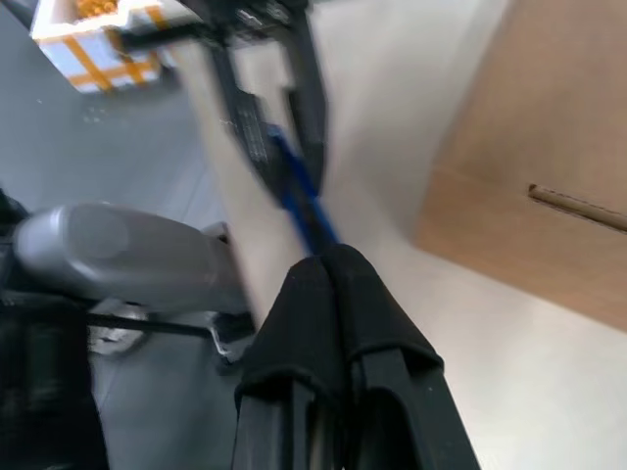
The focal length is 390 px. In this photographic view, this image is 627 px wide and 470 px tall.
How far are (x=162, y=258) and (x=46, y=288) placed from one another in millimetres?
98

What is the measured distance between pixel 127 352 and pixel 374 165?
956 millimetres

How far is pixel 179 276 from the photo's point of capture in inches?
15.50

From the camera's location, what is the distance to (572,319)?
16.3 centimetres

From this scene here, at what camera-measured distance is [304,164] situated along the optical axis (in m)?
0.171

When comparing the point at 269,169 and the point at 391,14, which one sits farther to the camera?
the point at 391,14

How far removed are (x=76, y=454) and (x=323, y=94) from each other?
270mm

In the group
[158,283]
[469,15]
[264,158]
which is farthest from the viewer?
[158,283]

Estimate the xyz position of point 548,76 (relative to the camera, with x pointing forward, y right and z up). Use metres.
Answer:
(0.142, 0.092, 0.059)

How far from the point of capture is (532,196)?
0.118m

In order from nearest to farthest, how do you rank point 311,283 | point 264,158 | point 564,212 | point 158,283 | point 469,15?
point 311,283 → point 564,212 → point 264,158 → point 469,15 → point 158,283

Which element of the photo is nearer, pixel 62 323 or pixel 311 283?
pixel 311 283

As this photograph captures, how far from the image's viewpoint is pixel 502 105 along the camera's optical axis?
140 millimetres

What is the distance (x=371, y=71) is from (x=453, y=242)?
0.420 ft

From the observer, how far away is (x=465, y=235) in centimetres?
15.4

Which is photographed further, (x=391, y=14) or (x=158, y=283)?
(x=158, y=283)

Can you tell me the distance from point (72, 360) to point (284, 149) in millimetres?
232

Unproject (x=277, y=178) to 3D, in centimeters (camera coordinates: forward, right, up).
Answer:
(16.6, -1.2, 2.3)

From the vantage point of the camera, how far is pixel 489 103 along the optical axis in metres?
0.141

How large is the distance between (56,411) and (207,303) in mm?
207

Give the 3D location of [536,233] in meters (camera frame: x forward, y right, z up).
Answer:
(0.129, 0.079, 0.000)

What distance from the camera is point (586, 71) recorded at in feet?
0.459

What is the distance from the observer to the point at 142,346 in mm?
962
